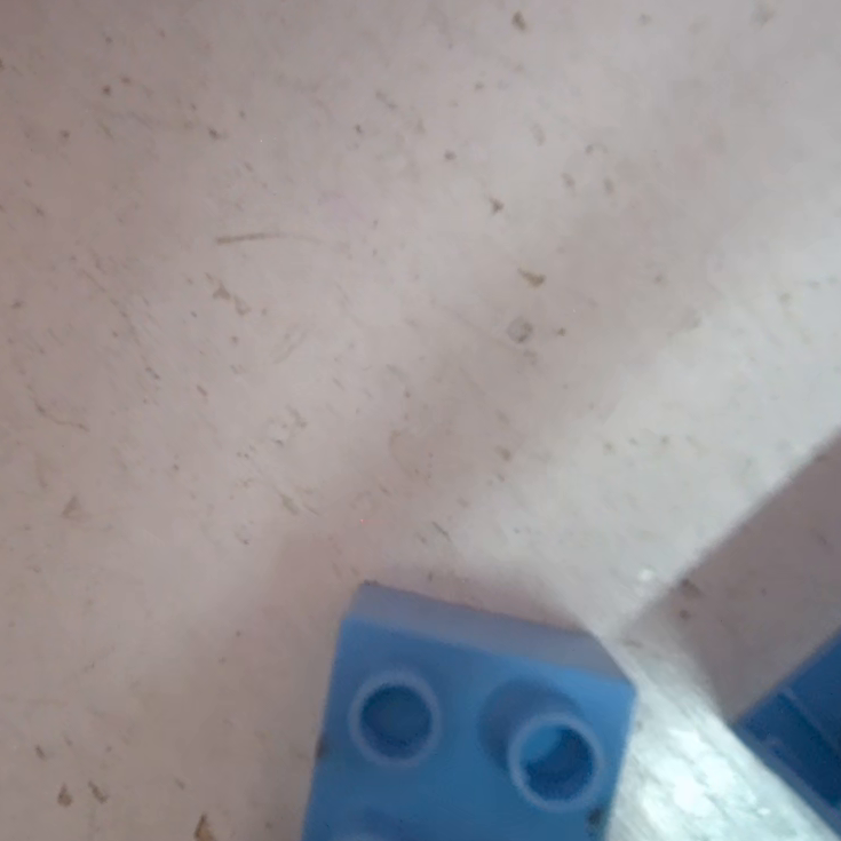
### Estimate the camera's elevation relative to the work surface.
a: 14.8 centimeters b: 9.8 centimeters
b

